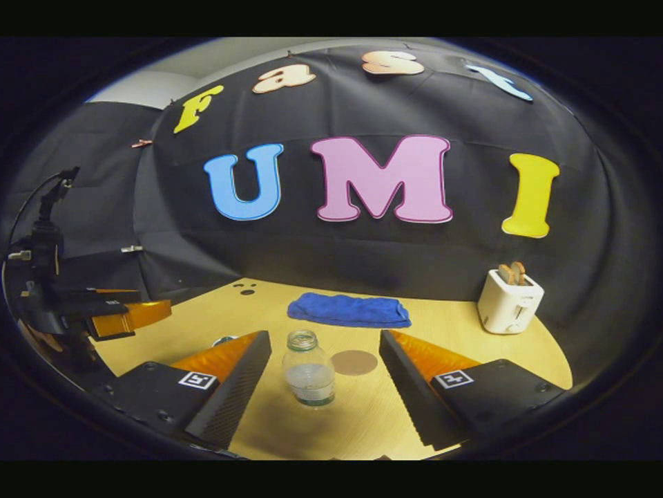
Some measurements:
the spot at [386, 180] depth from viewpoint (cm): 57.8
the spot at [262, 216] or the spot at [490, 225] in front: spot at [490, 225]
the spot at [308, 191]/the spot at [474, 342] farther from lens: spot at [308, 191]
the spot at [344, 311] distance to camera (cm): 59.7
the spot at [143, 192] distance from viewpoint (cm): 65.1
